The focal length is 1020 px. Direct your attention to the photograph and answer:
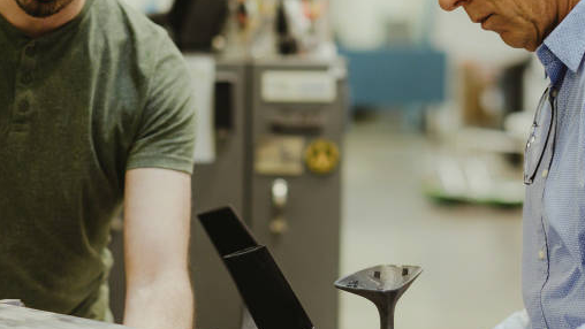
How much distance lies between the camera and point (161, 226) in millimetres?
1538

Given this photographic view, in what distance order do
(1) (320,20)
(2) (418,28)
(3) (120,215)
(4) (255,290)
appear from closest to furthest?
(4) (255,290)
(3) (120,215)
(1) (320,20)
(2) (418,28)

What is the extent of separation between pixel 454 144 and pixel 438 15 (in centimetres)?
149

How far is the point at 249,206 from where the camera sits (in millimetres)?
3541

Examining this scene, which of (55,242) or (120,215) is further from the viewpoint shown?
(120,215)

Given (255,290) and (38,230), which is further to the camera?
(38,230)

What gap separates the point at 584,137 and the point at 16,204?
0.89 metres

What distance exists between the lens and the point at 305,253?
352cm

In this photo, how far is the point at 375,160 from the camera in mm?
11289

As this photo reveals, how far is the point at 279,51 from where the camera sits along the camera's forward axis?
3.79 meters

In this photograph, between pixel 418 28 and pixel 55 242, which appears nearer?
pixel 55 242

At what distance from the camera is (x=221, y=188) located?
3510 mm

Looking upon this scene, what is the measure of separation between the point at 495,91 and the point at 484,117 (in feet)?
0.96

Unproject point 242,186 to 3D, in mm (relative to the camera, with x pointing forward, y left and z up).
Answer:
(3525, 174, -78)

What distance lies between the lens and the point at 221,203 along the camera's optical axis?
11.5 feet

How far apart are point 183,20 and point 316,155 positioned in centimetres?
67

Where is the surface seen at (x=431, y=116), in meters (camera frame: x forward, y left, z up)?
(13.46, -1.84, 0.63)

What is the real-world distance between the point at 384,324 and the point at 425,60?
9.42 meters

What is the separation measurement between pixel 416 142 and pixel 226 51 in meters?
9.33

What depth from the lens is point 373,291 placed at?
1.06 metres

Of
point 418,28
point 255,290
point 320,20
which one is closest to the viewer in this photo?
point 255,290

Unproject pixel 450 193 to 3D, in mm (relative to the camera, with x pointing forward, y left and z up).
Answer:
(8520, -1331, -247)

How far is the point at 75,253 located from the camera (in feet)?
5.38
